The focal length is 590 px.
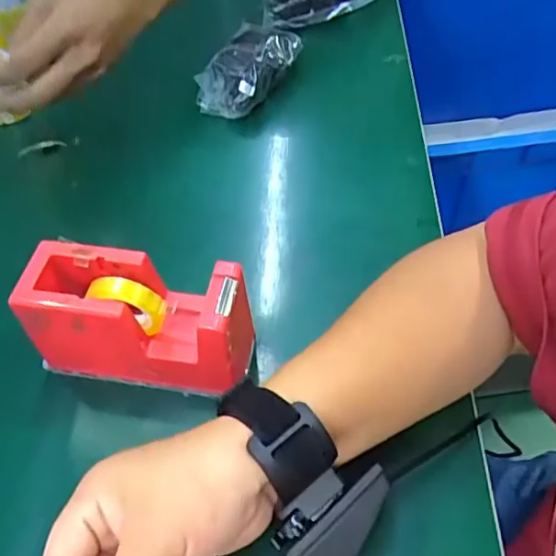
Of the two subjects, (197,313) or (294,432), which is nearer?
(294,432)

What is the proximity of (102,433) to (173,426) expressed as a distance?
45 mm

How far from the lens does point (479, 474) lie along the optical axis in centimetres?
33.5

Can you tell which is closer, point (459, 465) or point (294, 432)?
point (294, 432)

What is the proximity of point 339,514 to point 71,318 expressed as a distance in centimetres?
17.6

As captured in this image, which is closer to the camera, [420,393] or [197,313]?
[420,393]

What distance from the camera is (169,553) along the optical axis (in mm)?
235

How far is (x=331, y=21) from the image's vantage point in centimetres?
58.6

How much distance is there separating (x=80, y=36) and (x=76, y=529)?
355 mm

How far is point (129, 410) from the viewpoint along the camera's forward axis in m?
0.371

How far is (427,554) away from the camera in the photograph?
1.068ft

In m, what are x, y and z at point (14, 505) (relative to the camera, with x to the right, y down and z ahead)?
(-0.157, 0.135, 0.349)

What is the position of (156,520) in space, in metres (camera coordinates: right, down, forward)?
(-0.049, 0.099, 0.239)

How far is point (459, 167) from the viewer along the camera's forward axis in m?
0.650

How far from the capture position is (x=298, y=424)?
262 millimetres

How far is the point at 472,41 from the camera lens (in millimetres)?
794

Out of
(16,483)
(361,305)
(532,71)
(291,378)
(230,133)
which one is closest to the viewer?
(291,378)

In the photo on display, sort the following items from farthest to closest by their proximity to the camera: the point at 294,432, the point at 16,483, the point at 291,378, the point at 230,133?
1. the point at 230,133
2. the point at 16,483
3. the point at 291,378
4. the point at 294,432

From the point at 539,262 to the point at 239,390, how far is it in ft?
0.529

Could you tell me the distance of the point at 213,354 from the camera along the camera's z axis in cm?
33.3

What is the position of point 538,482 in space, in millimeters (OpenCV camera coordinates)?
(203, 160, 459)

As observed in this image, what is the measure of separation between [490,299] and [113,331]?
0.678 ft
